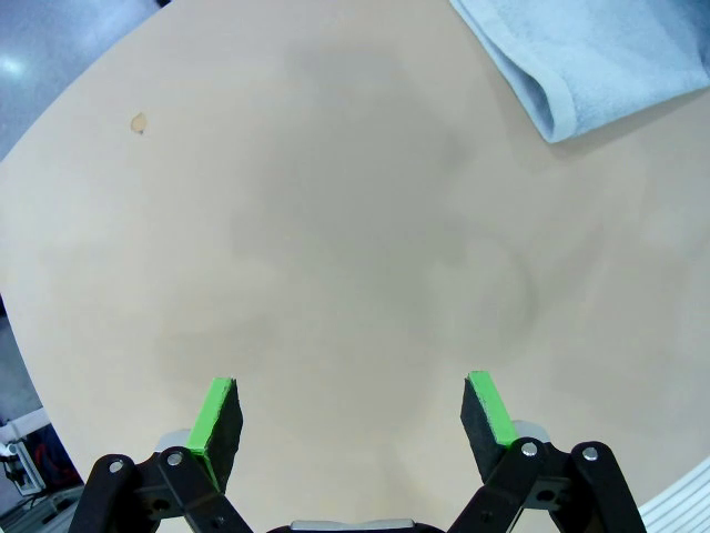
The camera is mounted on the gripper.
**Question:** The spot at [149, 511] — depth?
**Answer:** 8.6 centimeters.

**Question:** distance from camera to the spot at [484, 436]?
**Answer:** 11.0 centimeters.

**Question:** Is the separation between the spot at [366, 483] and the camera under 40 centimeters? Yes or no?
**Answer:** Yes.

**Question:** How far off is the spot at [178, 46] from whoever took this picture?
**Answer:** 27.8 centimeters.

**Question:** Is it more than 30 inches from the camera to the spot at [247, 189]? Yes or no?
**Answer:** No.

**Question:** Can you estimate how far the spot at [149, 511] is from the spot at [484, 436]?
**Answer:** 9.9 centimeters.

